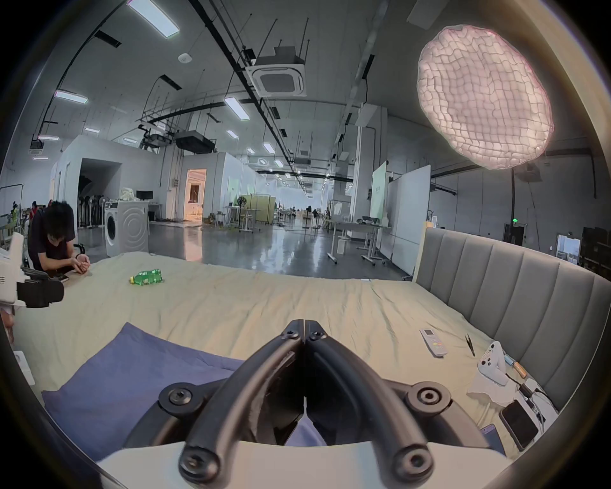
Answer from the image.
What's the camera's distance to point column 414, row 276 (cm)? Approximately 101.5 centimetres.
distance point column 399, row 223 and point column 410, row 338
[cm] About 311.5 centimetres.
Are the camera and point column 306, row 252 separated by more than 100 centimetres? Yes.
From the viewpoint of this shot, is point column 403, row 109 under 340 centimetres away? No.
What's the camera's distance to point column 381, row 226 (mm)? Maybe 3252 millimetres.
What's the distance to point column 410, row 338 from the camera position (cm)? Roughly 46.5 centimetres from the viewpoint.
